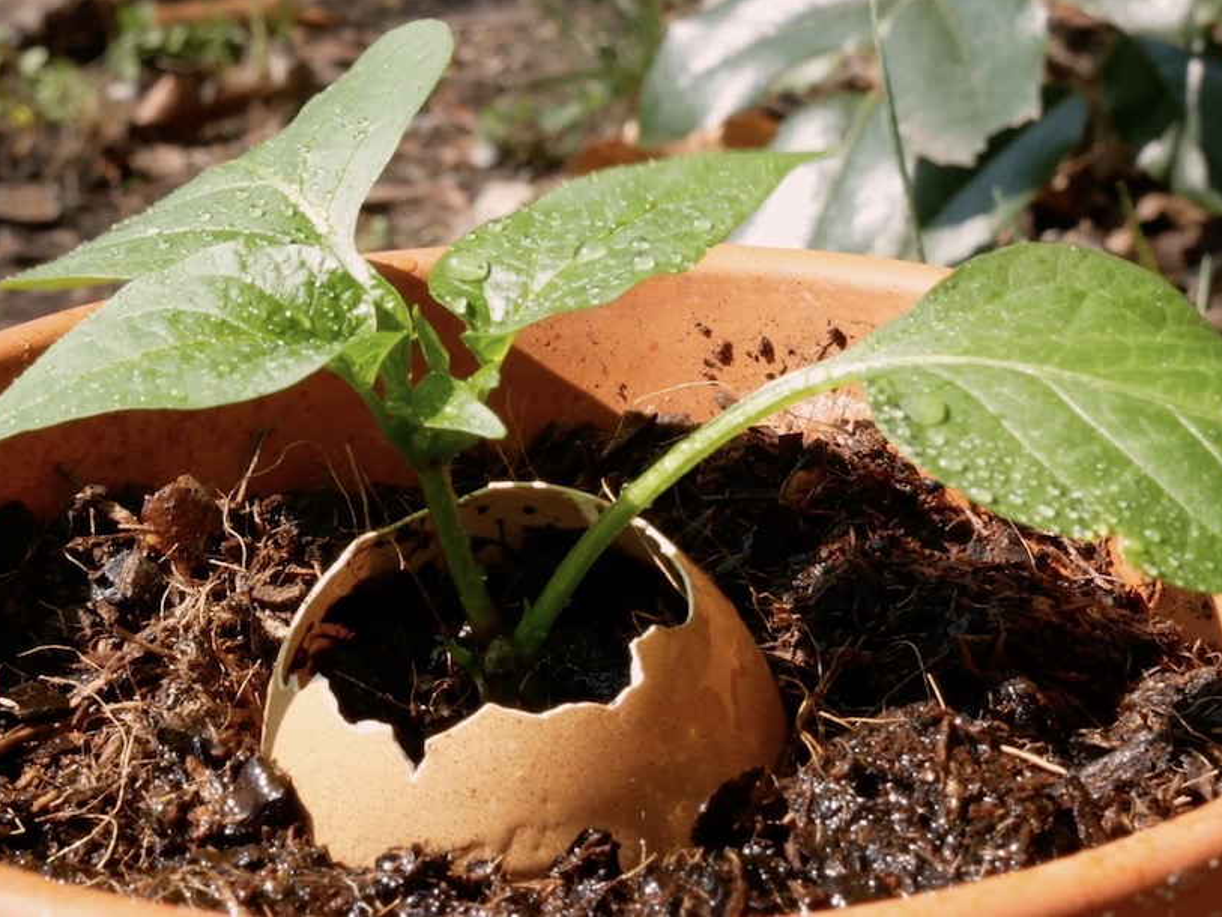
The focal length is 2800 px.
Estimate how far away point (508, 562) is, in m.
0.275
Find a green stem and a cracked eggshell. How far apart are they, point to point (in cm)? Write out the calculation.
Green stem: at (668, 478), depth ≈ 24.1 cm
Cracked eggshell: at (520, 749), depth ≈ 23.8 cm
Offset in the image plane ≈ 2.6 cm
Depth offset = 24.1 − 23.8 = 0.3 cm
Straight-line distance = √(offset in the image plane² + depth offset²) = √(2.6² + 0.3²) = 2.6 cm
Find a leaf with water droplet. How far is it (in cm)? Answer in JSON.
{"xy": [191, 343], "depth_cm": 23.3}
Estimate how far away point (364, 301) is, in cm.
24.6
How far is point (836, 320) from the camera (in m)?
0.296
